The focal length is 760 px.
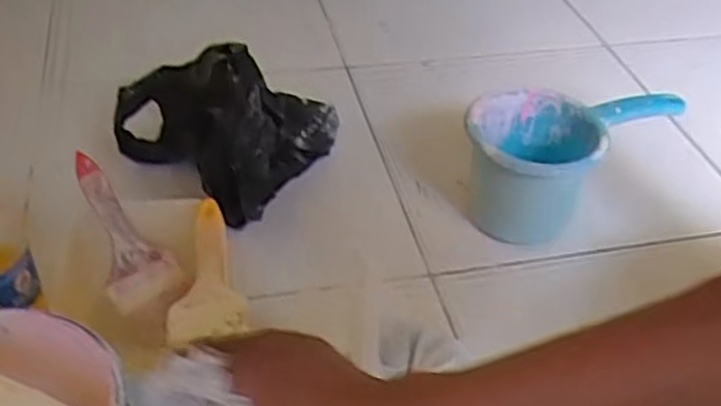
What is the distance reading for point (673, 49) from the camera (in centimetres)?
119.4

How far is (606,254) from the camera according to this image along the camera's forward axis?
2.642ft

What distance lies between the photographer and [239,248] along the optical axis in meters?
0.775

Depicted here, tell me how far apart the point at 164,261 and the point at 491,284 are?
0.331 meters

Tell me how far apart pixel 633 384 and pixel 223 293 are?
352 millimetres

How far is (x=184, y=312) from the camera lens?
23.46 inches

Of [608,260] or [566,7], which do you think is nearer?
[608,260]

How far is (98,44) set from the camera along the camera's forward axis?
4.756ft

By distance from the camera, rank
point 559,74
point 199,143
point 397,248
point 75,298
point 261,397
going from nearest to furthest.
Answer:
point 261,397 → point 75,298 → point 397,248 → point 199,143 → point 559,74

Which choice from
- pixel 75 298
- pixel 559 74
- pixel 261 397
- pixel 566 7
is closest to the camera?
pixel 261 397

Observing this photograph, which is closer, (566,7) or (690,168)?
(690,168)

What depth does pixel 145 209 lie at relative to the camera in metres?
0.704

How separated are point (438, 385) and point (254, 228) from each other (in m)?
0.438

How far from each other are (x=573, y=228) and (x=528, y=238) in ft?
0.175

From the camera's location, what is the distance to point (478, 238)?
2.675ft

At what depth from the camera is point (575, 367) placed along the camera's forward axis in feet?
1.119

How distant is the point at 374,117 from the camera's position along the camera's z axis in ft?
3.204

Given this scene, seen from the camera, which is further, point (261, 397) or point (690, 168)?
point (690, 168)

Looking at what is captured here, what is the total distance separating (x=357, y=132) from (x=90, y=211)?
1.188 ft

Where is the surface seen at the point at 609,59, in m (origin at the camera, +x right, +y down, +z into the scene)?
(0.381, -0.219, 1.157)

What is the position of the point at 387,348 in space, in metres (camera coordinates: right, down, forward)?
(0.019, 0.102, 0.528)

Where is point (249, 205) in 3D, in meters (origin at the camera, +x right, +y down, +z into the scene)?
(-0.107, 0.002, 0.726)

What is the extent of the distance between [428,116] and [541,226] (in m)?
0.215
